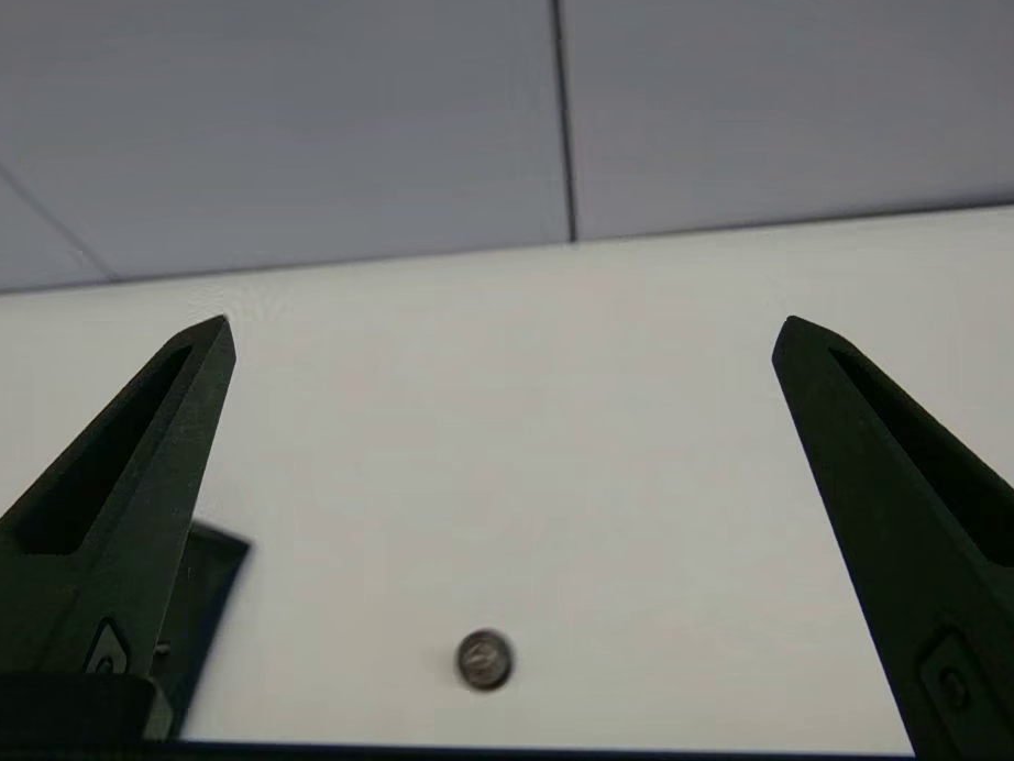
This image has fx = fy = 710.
Question: Along the viewing direction, how far away is the knob (centimeters)? A rough figure will do. Say it as you would aloud.
Answer: Forty-two centimetres

Question: Can the hand, opened 1.6 centimetres, get around the knob? True or false?
Answer: False

